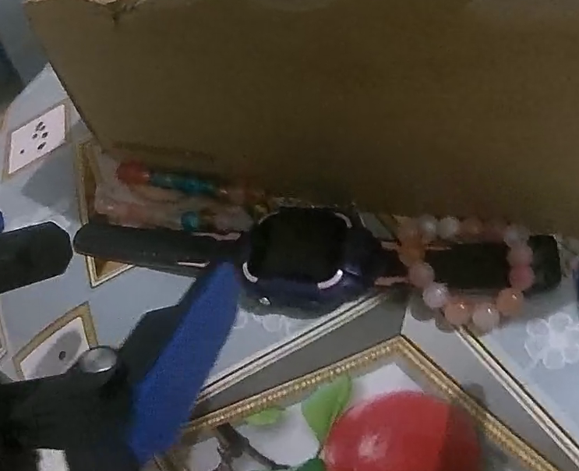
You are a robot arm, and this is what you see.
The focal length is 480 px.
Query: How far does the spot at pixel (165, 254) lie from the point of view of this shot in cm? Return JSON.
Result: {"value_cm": 22.6}
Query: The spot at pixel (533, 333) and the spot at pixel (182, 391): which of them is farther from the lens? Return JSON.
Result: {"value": "spot at pixel (533, 333)"}
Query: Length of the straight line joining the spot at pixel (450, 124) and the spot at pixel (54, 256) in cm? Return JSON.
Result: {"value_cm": 14.7}
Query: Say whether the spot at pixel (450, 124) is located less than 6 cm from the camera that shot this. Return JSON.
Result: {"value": false}
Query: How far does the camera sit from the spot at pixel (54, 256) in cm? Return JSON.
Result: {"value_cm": 16.1}
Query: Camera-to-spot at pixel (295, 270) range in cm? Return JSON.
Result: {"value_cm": 18.6}
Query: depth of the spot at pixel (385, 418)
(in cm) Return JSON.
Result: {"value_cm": 15.6}
